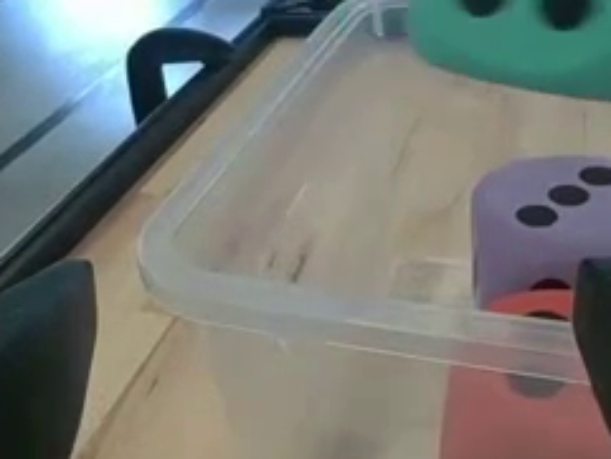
How far does the surface at (138, 105) lie from the point of view of this shot? -> 74.2cm
How far off is the surface at (49, 389) from whoever took this picture? -> 8.9cm
Roughly how much farther back than the surface at (150, 379) is the surface at (135, 277)? -> 7.4cm
Can you see whether the surface at (77, 130) or the surface at (541, 19) is farther from the camera? -> the surface at (77, 130)
Estimate the true distance between the surface at (138, 105) and the surface at (150, 379). -> 39.1cm
Depth estimate for the surface at (31, 36), please. -> 361.4cm
